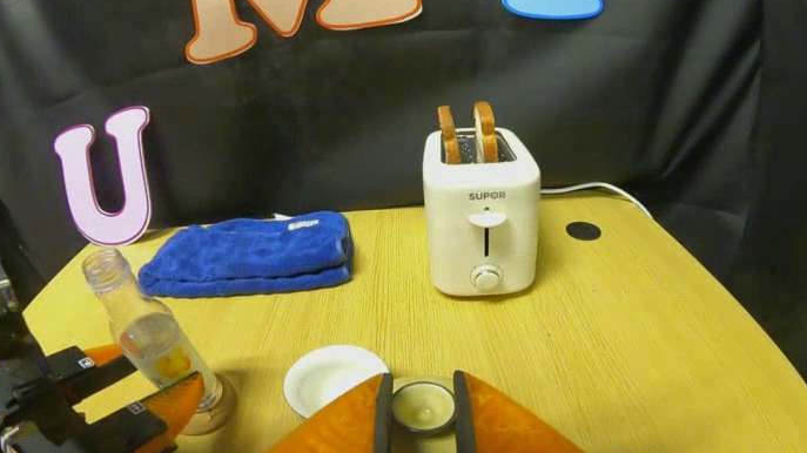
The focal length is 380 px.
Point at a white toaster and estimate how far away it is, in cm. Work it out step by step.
Pixel: (477, 193)
Edges: (425, 214), (537, 210)
Apparent span = √((537 - 425)² + (214 - 210)²) = 112 px
Actual span ≈ 11.9 cm
Distance = focal length × actual span / apparent span = 380 × 11.9 / 112 = 40.4 cm
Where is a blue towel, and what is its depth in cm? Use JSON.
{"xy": [231, 257], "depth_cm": 52.0}
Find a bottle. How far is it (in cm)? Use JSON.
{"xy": [154, 342], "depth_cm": 23.4}
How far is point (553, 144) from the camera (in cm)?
61.2
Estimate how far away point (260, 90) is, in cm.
56.7
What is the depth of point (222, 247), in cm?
55.6
